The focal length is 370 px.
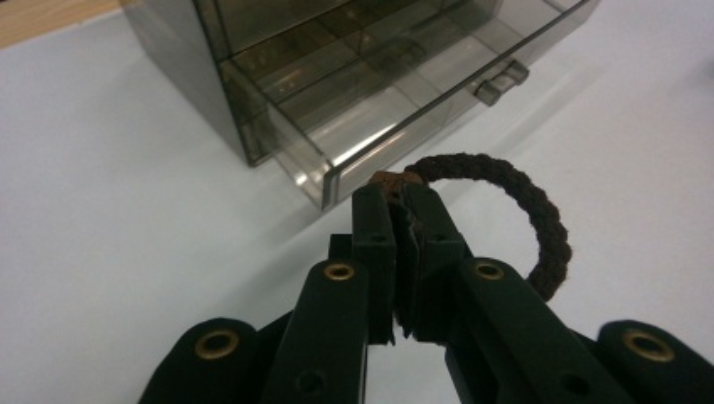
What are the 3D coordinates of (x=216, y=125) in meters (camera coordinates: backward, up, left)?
(-0.212, 0.045, 0.082)

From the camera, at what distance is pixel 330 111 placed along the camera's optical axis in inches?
9.03

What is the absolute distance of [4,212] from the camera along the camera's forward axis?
7.45 inches

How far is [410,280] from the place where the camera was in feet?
0.270

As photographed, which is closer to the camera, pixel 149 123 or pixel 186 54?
pixel 186 54

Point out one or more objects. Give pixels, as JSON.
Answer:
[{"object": "braided ring", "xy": [539, 228]}]

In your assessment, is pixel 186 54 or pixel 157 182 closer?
pixel 186 54

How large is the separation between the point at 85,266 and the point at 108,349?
4.4 cm

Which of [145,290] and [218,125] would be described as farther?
[218,125]

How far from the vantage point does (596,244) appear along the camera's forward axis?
0.657 feet

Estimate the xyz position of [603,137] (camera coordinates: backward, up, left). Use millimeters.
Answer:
(-241, 43, -163)

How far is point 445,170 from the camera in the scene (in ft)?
0.386

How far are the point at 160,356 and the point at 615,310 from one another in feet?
0.717

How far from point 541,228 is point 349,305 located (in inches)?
2.54

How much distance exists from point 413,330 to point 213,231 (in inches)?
5.52

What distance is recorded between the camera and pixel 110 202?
0.196 m

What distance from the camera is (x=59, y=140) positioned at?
213 millimetres

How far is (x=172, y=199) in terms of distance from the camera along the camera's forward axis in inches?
7.84
